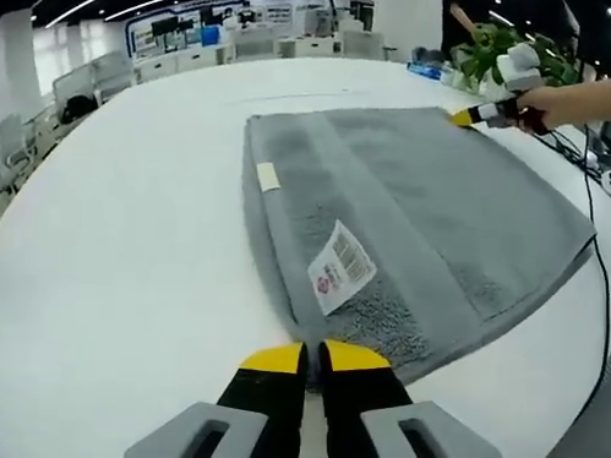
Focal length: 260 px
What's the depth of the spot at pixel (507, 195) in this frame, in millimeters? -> That's 210 mm.
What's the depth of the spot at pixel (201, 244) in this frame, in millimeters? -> That's 178 mm.
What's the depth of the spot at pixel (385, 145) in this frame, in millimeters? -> That's 279 mm.
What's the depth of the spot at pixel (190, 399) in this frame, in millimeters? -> That's 101 mm.
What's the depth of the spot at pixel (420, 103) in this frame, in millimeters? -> That's 460 mm.
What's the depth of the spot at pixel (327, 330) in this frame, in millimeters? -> That's 125 mm.
